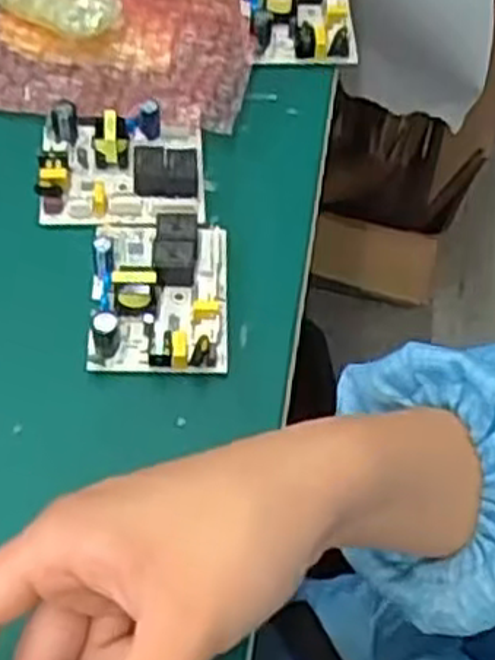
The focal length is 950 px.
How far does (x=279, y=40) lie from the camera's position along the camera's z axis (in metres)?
0.55

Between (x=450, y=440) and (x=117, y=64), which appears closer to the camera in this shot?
(x=450, y=440)

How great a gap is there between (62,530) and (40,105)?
283mm

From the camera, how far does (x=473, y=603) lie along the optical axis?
12.86 inches

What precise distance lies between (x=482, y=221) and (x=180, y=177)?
111.5cm

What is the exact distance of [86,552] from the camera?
11.21 inches

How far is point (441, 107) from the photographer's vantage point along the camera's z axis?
736 millimetres

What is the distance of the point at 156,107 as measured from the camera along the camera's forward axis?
0.48 m

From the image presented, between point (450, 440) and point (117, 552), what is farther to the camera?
point (450, 440)

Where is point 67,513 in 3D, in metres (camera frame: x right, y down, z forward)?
(-0.056, 0.057, 0.293)

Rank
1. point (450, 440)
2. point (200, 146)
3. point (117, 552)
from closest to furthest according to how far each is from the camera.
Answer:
point (117, 552) → point (450, 440) → point (200, 146)

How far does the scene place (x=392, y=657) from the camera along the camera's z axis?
1.589 ft

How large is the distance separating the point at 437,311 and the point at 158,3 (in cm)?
91.5

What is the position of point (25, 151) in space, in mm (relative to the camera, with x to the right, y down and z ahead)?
(-110, -88, 474)

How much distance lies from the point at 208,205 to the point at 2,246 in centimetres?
10.3

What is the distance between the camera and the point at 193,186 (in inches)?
18.56

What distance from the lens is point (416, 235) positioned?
4.090 feet

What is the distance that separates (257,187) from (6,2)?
18.7 cm

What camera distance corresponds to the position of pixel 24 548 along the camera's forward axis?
0.952 feet

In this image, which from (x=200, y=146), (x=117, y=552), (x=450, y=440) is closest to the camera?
(x=117, y=552)

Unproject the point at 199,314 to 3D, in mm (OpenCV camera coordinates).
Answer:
(-22, -7, 433)

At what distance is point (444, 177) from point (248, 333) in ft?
2.55
